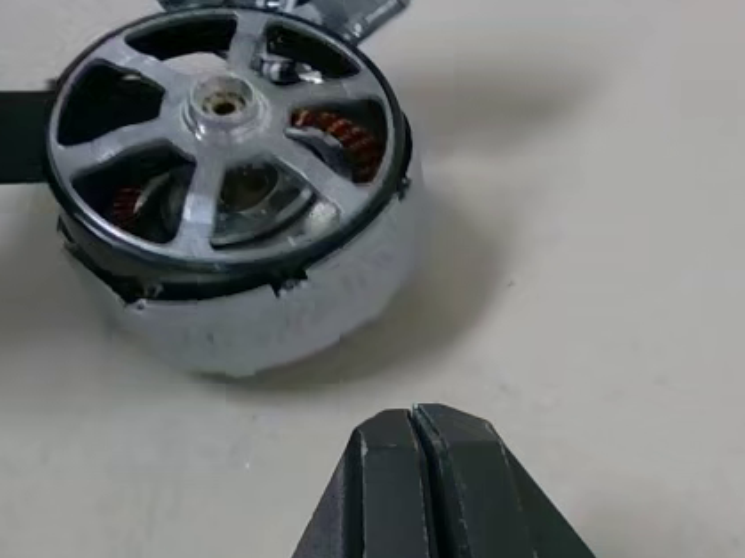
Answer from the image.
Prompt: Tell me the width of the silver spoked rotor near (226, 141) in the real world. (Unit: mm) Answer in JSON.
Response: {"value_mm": 81}

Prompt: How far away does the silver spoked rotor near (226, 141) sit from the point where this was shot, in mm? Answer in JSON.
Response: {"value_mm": 156}

